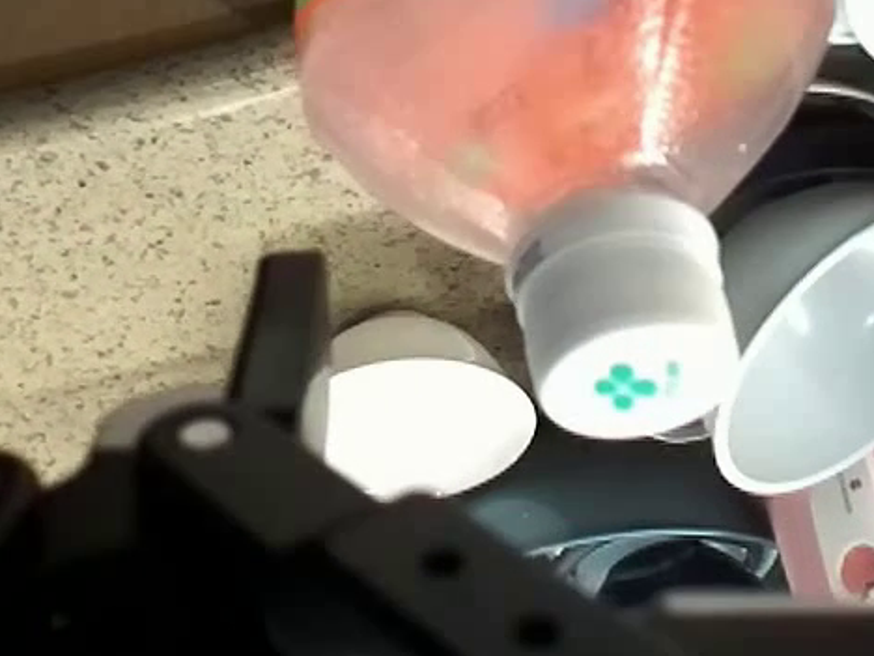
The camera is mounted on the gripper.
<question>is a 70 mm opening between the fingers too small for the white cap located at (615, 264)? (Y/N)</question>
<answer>N.</answer>
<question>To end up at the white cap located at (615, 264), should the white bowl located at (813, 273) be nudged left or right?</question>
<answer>Left.</answer>
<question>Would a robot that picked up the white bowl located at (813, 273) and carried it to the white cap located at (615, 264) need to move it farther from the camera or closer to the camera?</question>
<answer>Closer.</answer>
